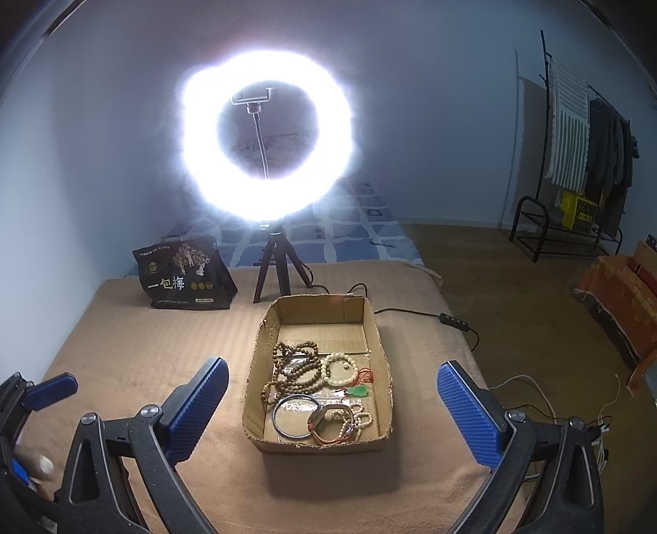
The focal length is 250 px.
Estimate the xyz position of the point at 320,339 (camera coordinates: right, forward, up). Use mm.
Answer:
(-17, 433, -95)

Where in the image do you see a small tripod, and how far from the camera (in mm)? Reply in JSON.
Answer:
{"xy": [279, 268], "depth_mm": 450}

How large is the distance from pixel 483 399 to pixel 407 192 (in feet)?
5.936

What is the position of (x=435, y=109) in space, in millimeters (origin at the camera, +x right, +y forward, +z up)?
(707, 1289, 1179)

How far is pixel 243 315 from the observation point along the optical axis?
1.645ft

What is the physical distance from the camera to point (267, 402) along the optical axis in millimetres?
316

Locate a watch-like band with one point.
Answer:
(318, 417)

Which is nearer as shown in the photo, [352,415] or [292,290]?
[352,415]

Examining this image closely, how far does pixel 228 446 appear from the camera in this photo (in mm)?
273

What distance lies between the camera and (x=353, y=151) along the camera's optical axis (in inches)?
59.16

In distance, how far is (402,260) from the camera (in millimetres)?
675

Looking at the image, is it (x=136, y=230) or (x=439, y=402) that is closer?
(x=439, y=402)

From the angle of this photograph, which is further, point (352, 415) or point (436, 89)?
point (436, 89)

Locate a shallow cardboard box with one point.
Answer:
(320,444)

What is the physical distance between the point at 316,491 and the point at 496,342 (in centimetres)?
89.2

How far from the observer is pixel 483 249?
1.456 meters

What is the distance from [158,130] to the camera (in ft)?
2.538

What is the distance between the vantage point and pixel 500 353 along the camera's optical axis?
771 mm

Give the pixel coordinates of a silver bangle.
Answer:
(273, 415)

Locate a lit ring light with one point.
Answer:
[192, 135]

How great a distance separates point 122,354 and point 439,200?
77.46 inches

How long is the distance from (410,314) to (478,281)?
36.31 inches

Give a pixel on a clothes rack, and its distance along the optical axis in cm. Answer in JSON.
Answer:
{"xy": [540, 237], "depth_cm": 119.6}
